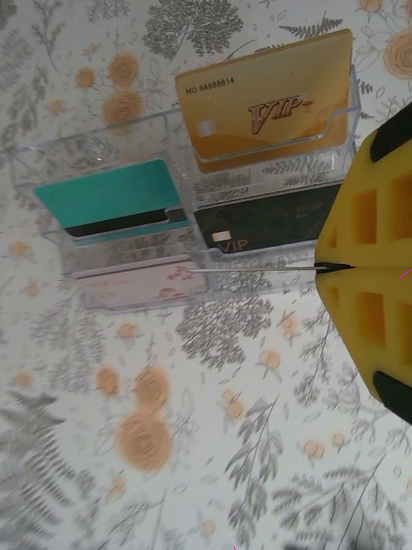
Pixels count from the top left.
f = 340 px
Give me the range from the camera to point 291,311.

253mm

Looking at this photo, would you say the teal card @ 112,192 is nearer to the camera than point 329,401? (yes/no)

Yes

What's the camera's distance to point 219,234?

214mm

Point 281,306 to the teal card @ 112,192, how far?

145mm

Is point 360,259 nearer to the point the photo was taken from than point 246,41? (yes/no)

Yes

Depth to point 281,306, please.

255mm

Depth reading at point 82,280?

239mm

